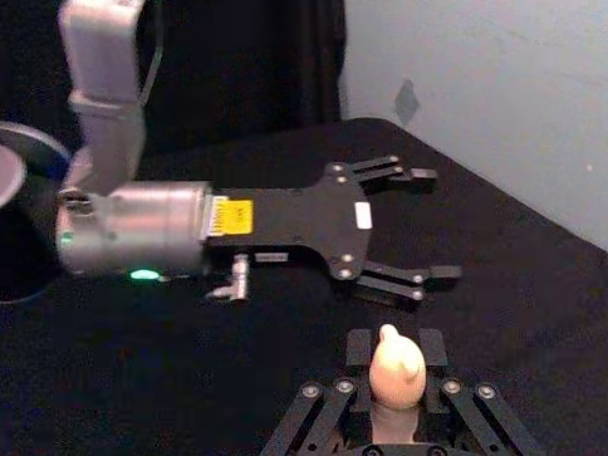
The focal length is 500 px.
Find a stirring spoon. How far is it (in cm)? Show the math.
Position in the image: (397, 369)
Edge pixels: (369, 384), (425, 384)
Size in the image = 425 - 369 = 56 px
Actual size ≈ 1.6 cm
Distance from the camera = focal length * actual size / size in the image = 500 * 1.6 / 56 = 14.3 cm
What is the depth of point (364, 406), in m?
0.130
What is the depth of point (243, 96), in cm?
87.9
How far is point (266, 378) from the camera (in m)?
0.354
